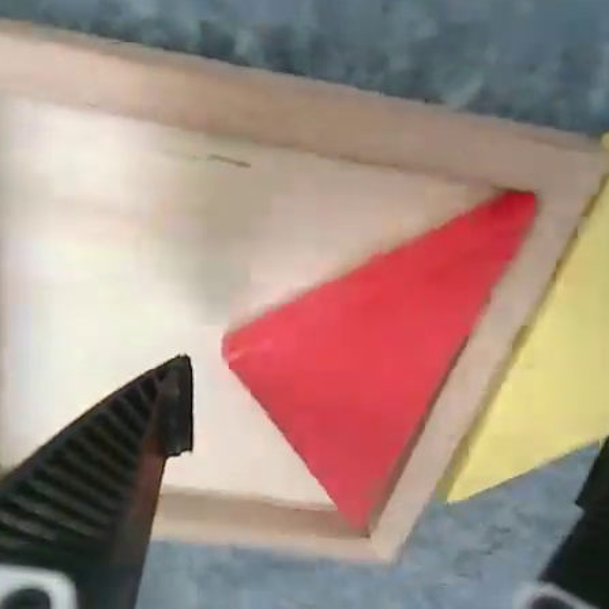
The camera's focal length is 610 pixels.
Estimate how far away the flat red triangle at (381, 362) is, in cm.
13.6
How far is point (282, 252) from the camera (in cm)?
12.7
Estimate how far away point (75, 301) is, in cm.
13.3
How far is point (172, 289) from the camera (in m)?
0.132
